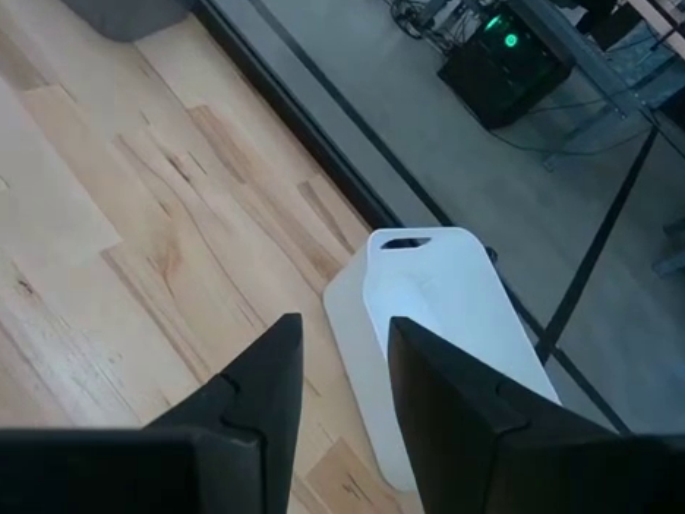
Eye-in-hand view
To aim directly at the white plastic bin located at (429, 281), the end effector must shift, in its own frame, down.
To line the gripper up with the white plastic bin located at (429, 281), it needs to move 11.3 cm right.
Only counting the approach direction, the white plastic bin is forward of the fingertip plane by 33.1 cm.
